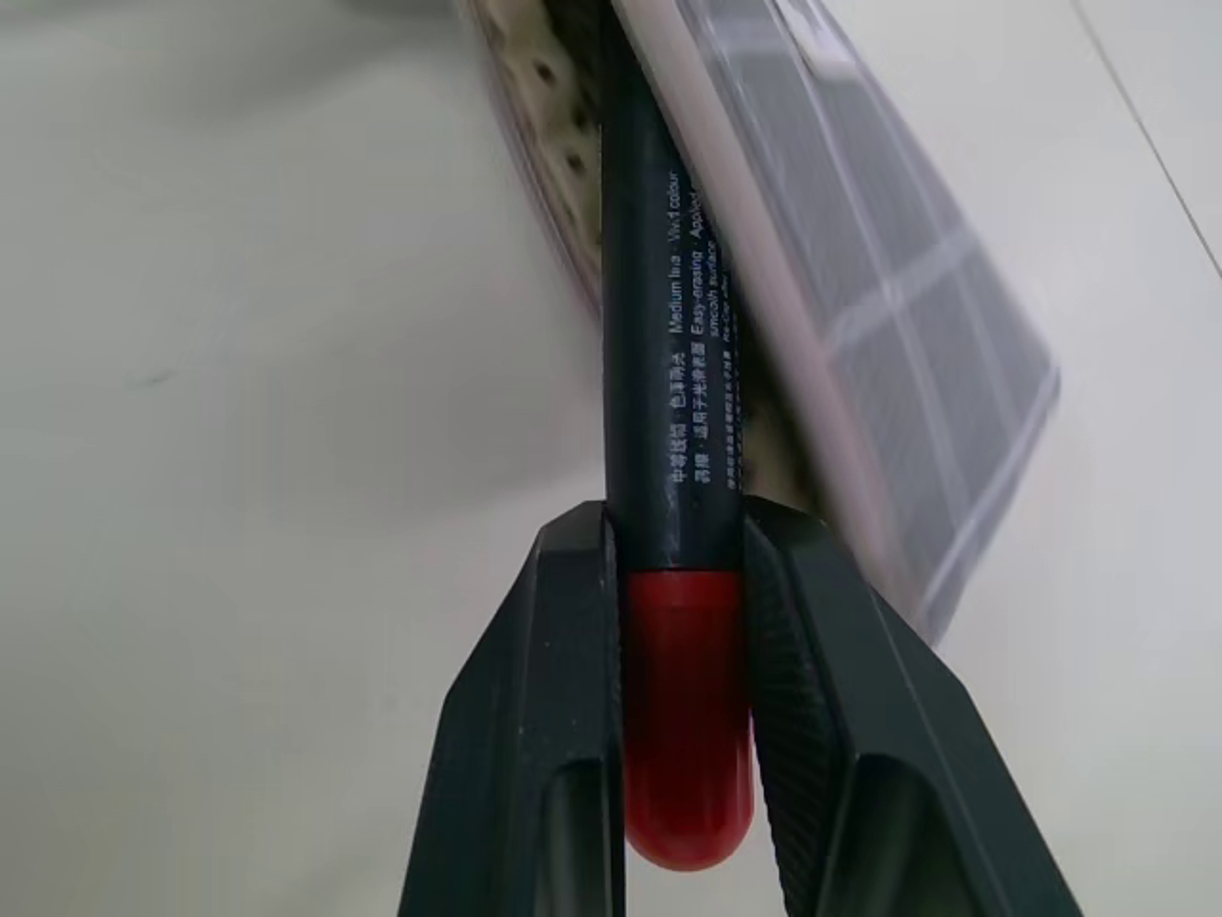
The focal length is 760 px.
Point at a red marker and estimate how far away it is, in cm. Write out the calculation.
Location: (669, 297)
Edge pixels: (663, 119), (686, 868)
Apparent size = √((686 - 663)² + (868 - 119)²) = 749 px
Actual size ≈ 8.9 cm
Depth = focal length · actual size / apparent size = 760 · 8.9 / 749 = 9.0 cm
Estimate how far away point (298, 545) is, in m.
0.128
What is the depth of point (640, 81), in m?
0.093
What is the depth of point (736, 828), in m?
0.084
